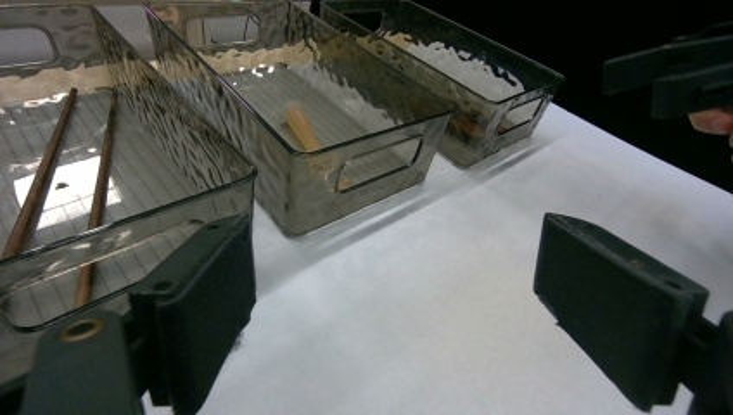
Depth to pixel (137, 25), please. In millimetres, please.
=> Around 393 millimetres.
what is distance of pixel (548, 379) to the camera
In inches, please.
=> Around 9.0 inches.
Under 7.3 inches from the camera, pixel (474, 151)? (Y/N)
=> N.
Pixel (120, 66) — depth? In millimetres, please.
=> Around 311 millimetres.
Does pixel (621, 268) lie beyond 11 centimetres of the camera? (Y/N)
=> N.
